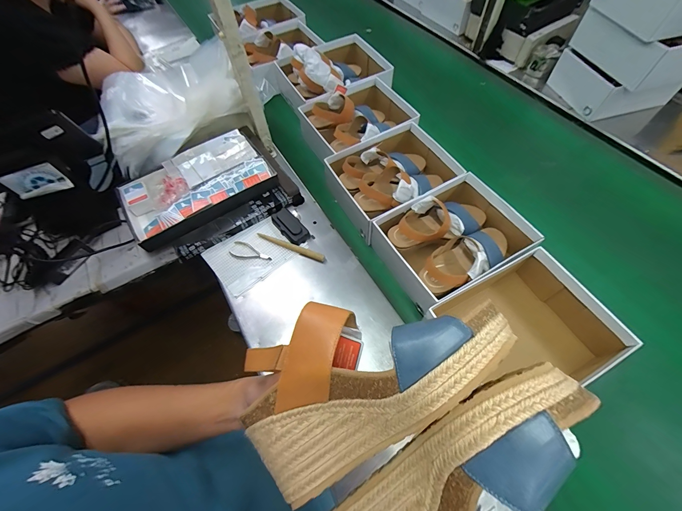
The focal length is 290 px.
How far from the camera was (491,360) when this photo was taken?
0.193 m

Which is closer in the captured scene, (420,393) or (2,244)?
(420,393)

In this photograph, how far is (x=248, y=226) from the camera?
2.392 feet

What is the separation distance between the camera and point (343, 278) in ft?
2.199

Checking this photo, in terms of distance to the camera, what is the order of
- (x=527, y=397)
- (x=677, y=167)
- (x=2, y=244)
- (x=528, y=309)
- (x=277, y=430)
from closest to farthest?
(x=527, y=397), (x=277, y=430), (x=528, y=309), (x=2, y=244), (x=677, y=167)

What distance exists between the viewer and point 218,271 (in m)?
0.677

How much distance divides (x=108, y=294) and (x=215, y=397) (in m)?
0.604

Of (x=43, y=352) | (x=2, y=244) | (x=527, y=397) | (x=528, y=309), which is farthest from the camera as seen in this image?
(x=43, y=352)

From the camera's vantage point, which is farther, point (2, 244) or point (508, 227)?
point (2, 244)

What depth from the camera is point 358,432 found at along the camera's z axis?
8.99 inches

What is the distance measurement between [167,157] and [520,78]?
115.7 centimetres

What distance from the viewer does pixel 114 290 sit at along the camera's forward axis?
73.5cm

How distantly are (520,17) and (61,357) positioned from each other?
2165 mm

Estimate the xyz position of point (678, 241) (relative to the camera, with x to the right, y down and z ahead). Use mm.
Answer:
(839, -35, 733)

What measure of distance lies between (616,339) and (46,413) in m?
0.778

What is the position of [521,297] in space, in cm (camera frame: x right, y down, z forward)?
(39.6, 9.2, 64.8)

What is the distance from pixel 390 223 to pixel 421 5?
1.196 m

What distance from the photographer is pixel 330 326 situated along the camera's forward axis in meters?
0.244

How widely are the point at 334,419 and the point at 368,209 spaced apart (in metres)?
0.505

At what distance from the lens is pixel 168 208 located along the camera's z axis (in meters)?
0.713

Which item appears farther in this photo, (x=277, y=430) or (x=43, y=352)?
(x=43, y=352)

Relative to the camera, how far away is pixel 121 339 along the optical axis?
134.1cm

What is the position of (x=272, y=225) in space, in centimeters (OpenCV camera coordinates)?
(-17.2, -7.6, 73.8)
